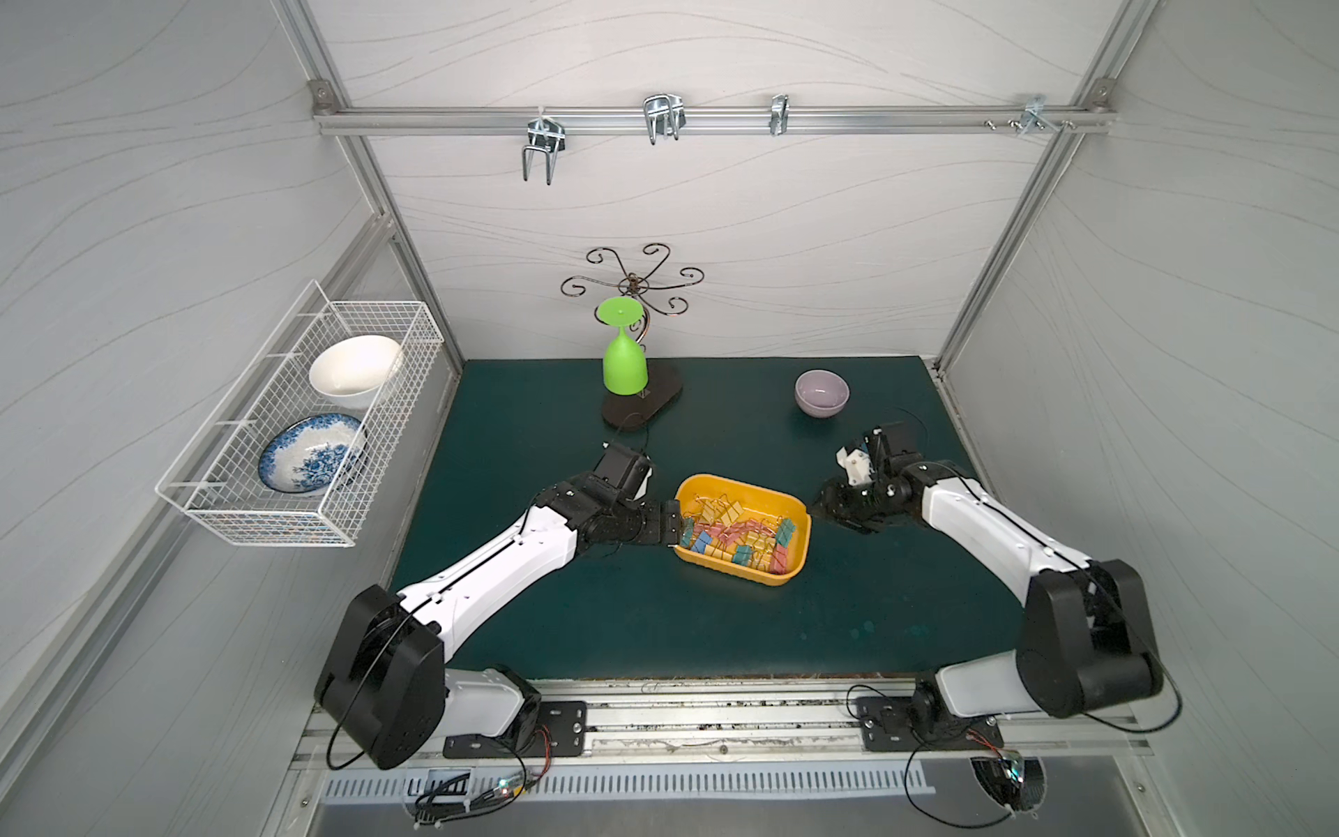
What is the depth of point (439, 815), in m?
0.68
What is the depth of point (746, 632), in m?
0.85
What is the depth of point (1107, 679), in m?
0.44
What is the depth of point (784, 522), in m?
0.94
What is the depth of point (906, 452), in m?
0.71
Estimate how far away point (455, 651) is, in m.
0.45
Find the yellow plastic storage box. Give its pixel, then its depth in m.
(758, 534), 0.906 m
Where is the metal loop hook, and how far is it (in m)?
(665, 114), 0.784 m
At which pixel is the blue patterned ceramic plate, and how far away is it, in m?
(320, 451), 0.666 m
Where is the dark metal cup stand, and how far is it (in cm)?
(665, 385), 118.3 cm
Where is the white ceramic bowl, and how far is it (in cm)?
(351, 378), 72.6 cm
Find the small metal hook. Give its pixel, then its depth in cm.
(778, 123), 80.0 cm
